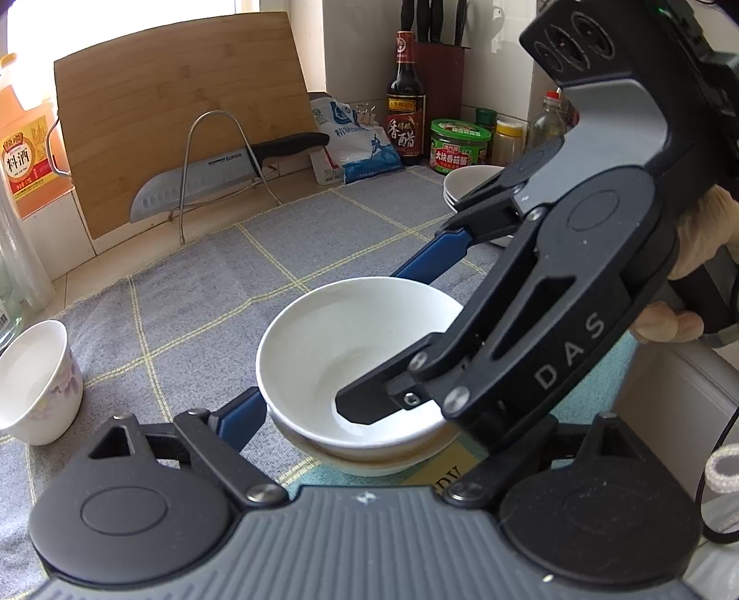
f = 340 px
Which is farther out, the point at (x=217, y=42) or the plain white bowl at pixel (x=351, y=337)?
=> The more distant is the point at (x=217, y=42).
Which of the point at (x=313, y=473) and the point at (x=216, y=332) is at the front, depth-wise?
=> The point at (x=313, y=473) is closer.
What's farther from the viewpoint: the point at (x=482, y=416) or the grey cloth at pixel (x=222, y=295)?
=> The grey cloth at pixel (x=222, y=295), by depth.
distance camera the point at (x=250, y=136)
Report lengths in cm. A rough figure will do.
=> 41 centimetres from the camera.
Roughly how far is the grey cloth at pixel (x=222, y=295) from the point at (x=313, y=473) in the actual scene? Report lengths in cm. A rough figure will do.
=> I'd say 19 centimetres.
